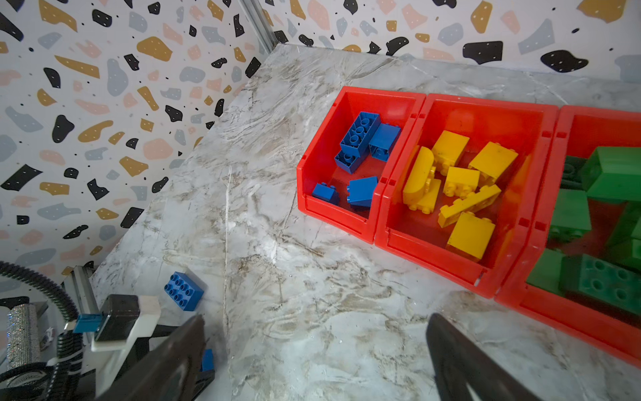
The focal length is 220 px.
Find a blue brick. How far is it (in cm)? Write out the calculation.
Pixel: (361, 187)
Endpoints: (362, 178), (362, 206)
Span in the image = 206 - 178 = 28 px
Physical span ≈ 3.6 cm
Distance from the camera = focal length · physical span / span in the image = 220 · 3.6 / 28 = 28.3 cm
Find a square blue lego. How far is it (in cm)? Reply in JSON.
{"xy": [181, 288], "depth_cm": 35.9}
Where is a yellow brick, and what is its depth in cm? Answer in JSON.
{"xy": [492, 160], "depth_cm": 25.7}
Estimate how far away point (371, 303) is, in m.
0.27
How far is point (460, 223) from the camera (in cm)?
24.2
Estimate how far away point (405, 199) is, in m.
0.28
